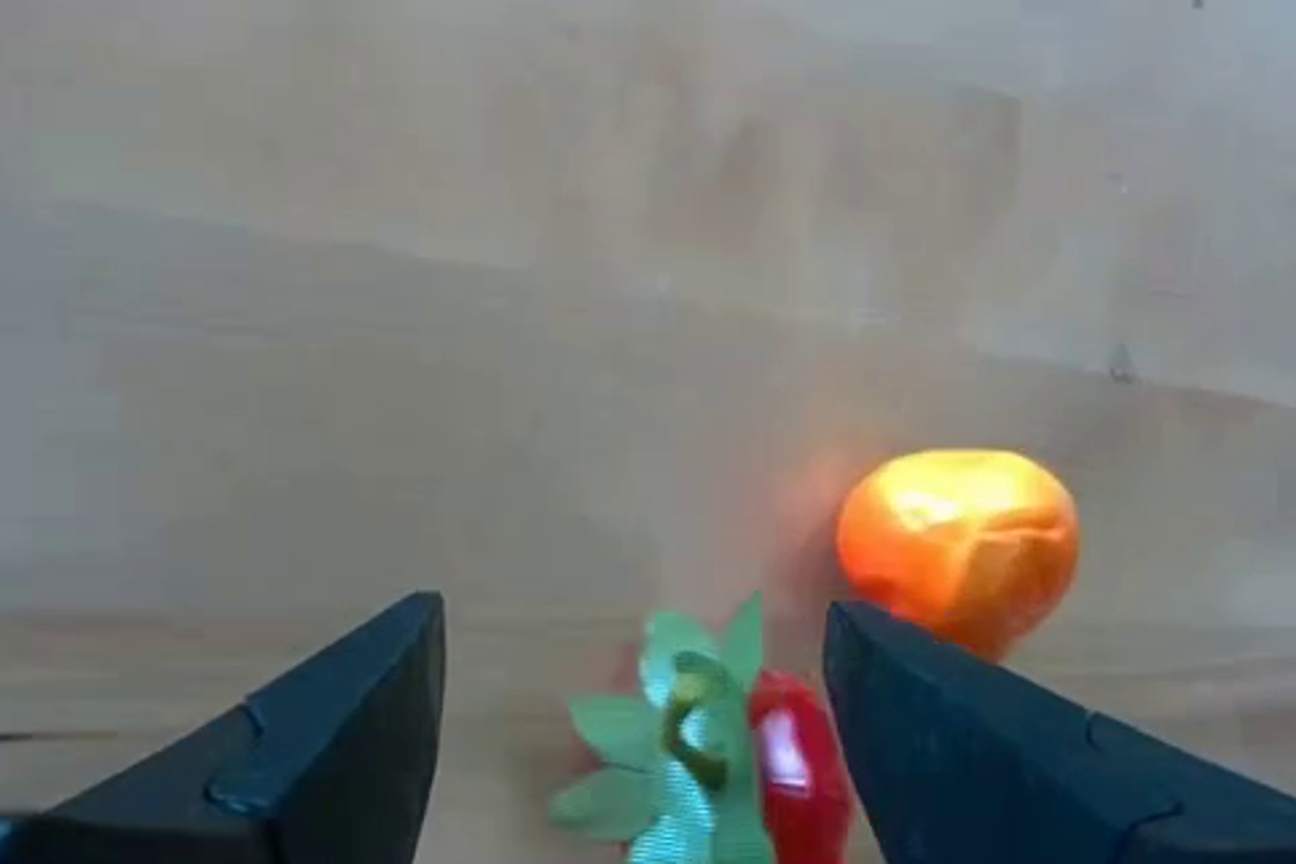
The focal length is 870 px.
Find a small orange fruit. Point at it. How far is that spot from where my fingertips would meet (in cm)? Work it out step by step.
Where the fingertips would meet: at (633, 642), depth ≈ 11.0 cm
Small orange fruit: at (956, 546), depth ≈ 11.7 cm
Forward = object depth - fingertip depth = 11.7 - 11.0 = 0.7 cm
Right of the fingertips ≈ 4.4 cm
Down from the fingertips ≈ -1.1 cm
Straight-line distance = √(forward² + right² + down²) = √(0.7² + 4.4² + (-1.1)²) = 4.6 cm
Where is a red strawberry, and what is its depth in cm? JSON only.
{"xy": [763, 800], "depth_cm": 10.7}
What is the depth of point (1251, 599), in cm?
18.2
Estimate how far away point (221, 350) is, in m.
0.104
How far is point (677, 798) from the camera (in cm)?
10.5
